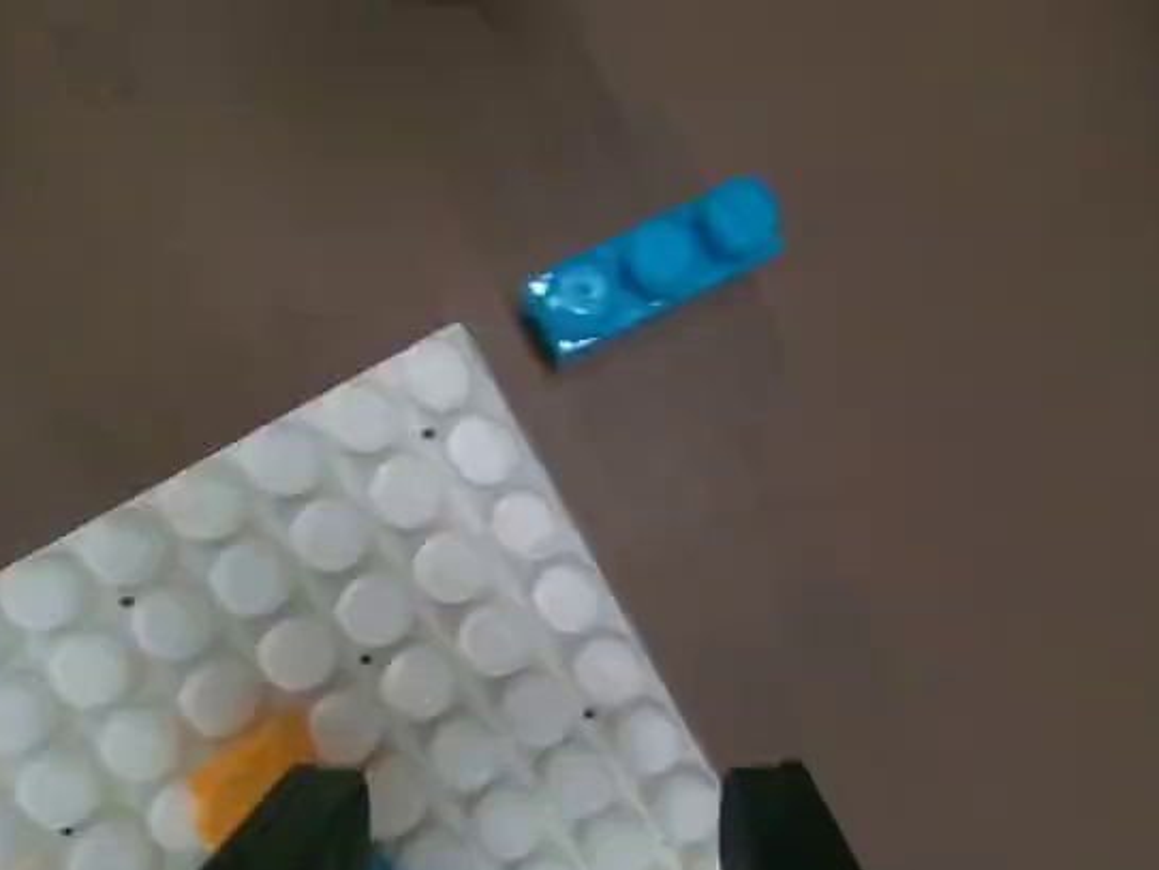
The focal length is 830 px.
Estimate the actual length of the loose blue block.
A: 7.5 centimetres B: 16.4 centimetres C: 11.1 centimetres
C: 11.1 centimetres
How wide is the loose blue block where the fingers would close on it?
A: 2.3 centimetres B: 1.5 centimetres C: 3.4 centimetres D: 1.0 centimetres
C: 3.4 centimetres
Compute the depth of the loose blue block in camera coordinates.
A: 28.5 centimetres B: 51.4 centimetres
A: 28.5 centimetres
